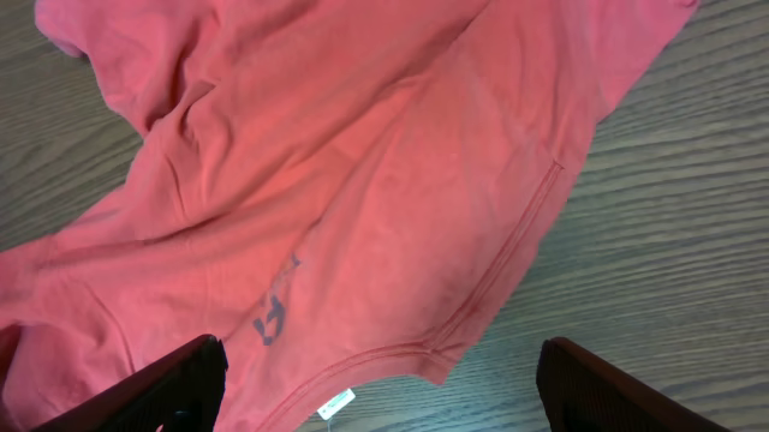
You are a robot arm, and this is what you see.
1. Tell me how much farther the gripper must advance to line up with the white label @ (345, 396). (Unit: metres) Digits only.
0.143
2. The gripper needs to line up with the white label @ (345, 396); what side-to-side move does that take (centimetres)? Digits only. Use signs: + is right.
-2.8
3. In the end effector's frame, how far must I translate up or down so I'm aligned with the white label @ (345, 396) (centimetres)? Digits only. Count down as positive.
18.2
